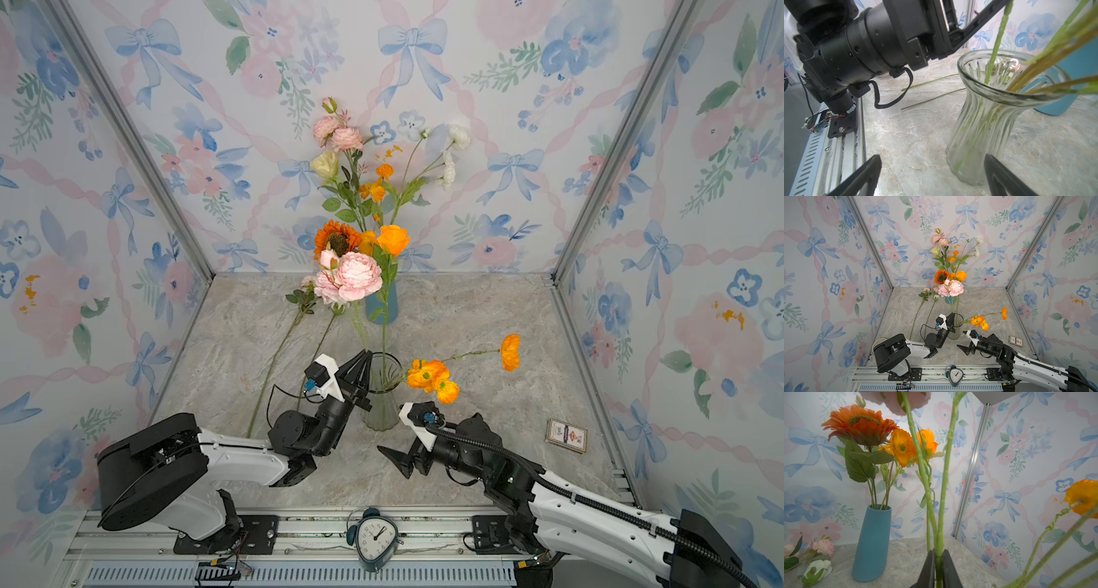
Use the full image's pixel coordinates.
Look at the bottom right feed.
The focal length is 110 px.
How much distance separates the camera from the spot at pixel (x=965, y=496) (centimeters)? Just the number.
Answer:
85.0
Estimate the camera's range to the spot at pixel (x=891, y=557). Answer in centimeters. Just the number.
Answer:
46.6
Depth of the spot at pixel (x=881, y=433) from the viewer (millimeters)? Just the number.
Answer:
177
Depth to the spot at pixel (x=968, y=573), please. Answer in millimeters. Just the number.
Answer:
491
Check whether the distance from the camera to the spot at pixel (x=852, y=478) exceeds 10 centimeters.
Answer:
yes
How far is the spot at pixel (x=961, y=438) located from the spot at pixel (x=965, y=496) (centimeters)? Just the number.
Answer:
38.8
